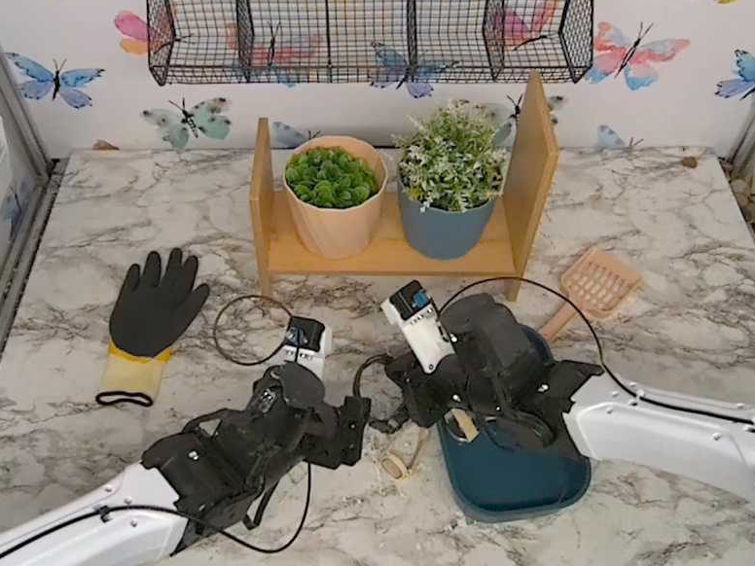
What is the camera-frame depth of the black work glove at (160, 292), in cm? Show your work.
Opposite edges: (115, 302), (205, 283)
Physical size ≈ 12.8 cm
Size in the image = √((205 − 115)² + (302 − 283)²) = 92 px
Focal length ≈ 730 px
Distance = focal length × physical size ÷ size in the image = 730 × 12.8 ÷ 92 = 101.6 cm
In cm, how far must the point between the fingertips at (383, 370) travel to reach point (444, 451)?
11.6
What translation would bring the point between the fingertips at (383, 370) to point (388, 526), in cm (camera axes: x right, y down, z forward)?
0.5, 18.2, -1.2
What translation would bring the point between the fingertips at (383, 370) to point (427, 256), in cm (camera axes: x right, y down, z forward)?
6.6, -13.2, 14.1
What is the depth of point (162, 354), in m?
0.991
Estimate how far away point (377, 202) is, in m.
0.928
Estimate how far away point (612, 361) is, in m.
1.000
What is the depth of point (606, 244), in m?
1.121
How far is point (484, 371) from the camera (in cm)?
69.9
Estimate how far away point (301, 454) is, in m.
0.694
